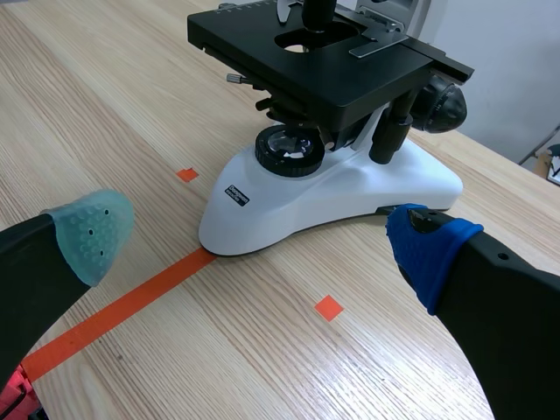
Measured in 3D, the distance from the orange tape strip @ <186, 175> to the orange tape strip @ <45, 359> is 8in.
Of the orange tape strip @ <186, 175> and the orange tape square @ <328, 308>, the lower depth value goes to the orange tape square.
